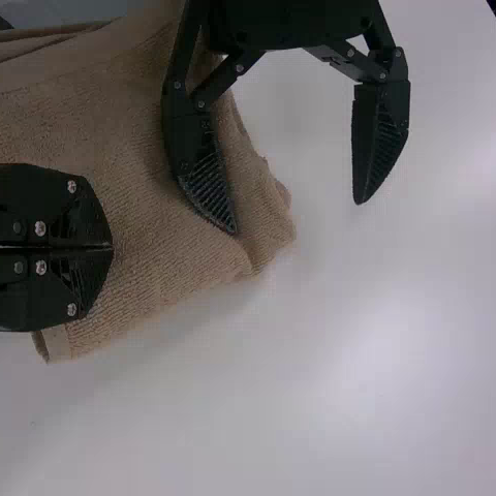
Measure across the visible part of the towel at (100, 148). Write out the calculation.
Physical size ≈ 17.6 cm
Endpoints: (41, 30), (177, 300)
Size in the image = √((177 − 41)² + (300 − 30)²) = 302 px
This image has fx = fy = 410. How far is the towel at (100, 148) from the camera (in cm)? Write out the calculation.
Depth = focal length × physical size ÷ size in the image = 410 × 17.6 ÷ 302 = 23.9 cm
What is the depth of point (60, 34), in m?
0.24
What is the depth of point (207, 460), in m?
0.27
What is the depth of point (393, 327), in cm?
37.0
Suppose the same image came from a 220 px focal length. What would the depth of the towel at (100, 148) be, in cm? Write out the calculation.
Depth = focal length × physical size ÷ size in the image = 220 × 17.6 ÷ 302 = 12.8 cm
